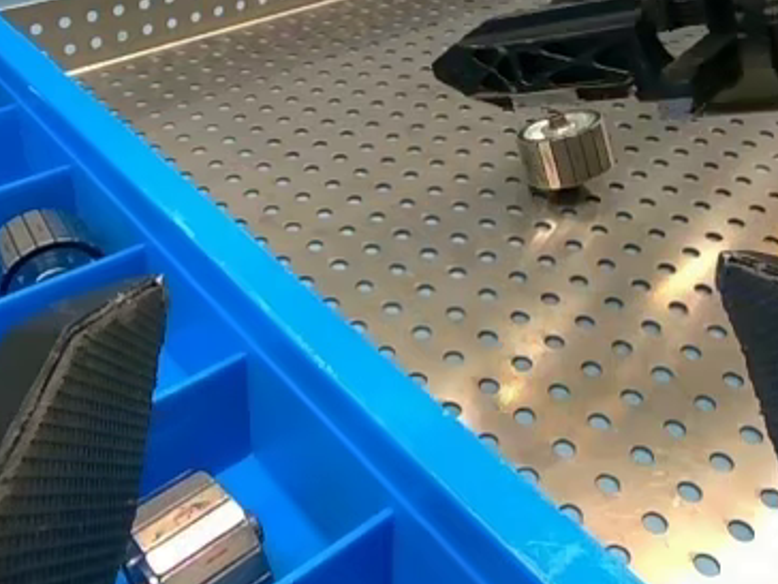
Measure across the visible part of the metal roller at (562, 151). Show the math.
Actual size ~ 3.5 cm
Edges: (521, 161), (607, 141)
Size in the image = sqrt((607 - 521)**2 + (161 - 141)**2) = 88 px
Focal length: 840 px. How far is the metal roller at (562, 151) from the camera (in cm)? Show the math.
Depth = focal length * actual size / size in the image = 840 * 3.5 / 88 = 33.4 cm
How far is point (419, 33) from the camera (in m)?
0.477
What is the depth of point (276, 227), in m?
0.321
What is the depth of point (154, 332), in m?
0.102
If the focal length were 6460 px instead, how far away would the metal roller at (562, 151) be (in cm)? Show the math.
Depth = focal length * actual size / size in the image = 6460 * 3.5 / 88 = 256.9 cm
